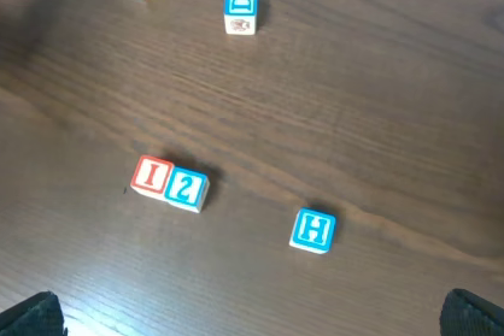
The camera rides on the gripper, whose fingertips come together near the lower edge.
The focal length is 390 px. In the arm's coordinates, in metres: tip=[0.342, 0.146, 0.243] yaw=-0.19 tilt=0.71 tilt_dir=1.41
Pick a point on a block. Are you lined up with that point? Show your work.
Block: pixel (312, 235)
Where the gripper would land if it went straight down: (254, 300)
Offset right in the image ≈ 0.047 m
Offset up in the image ≈ 0.052 m
Image right, in the arm's axes = (cos(yaw), sin(yaw)) = (cos(-0.19), sin(-0.19)) = (0.982, -0.189)
Image up, in the arm's axes = (-sin(yaw), cos(yaw)) = (0.189, 0.982)
Move = offset right × image right + offset up × image up = 0.047 × (0.982, -0.189) + 0.052 × (0.189, 0.982) = (0.056, 0.042) m
New position = tip + move = (0.342, 0.146) + (0.056, 0.042) = (0.398, 0.188) m
Distance to move = √(0.056² + 0.042²) = 0.070 m
Lined up (within 0.02 m)? 0.070 ≥ 0.02, so no
